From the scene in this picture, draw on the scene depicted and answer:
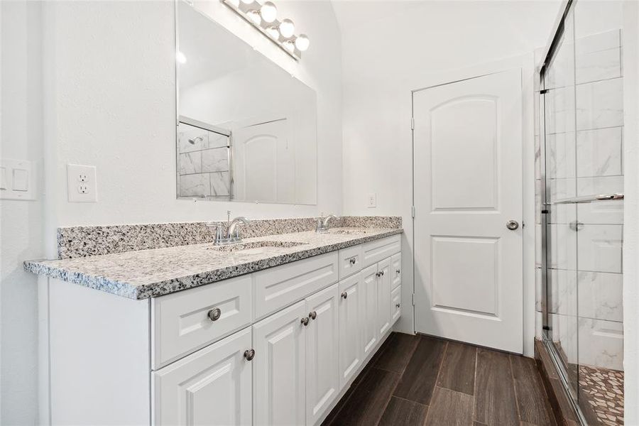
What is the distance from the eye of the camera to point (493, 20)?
210 centimetres

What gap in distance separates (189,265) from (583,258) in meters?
1.61

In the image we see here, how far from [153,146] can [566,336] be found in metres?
2.15

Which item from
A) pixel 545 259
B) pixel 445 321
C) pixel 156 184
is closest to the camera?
pixel 156 184

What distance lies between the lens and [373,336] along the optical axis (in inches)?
70.6

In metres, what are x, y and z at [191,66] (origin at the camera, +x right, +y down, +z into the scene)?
(-0.57, -0.66, 1.34)

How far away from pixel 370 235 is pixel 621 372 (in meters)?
1.11

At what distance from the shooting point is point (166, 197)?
124 centimetres

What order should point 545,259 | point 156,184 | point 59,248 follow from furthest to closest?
point 545,259 → point 156,184 → point 59,248

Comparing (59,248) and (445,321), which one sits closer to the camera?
(59,248)

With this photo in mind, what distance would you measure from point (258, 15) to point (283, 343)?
1.73 meters

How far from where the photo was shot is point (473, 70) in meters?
2.13

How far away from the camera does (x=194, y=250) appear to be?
1154mm

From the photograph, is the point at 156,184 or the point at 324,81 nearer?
the point at 156,184

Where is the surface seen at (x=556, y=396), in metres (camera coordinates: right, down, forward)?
(1.12, 0.87, 1.41)

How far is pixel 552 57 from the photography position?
1754mm

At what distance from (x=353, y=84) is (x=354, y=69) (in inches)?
5.1

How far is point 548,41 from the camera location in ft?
5.67

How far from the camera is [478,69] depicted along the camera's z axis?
2111 millimetres

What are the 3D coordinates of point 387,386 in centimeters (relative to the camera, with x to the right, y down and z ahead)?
(37, 96, 165)

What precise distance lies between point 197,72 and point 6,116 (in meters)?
0.72

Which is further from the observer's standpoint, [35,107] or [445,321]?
[445,321]

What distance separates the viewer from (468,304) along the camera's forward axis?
2152 mm
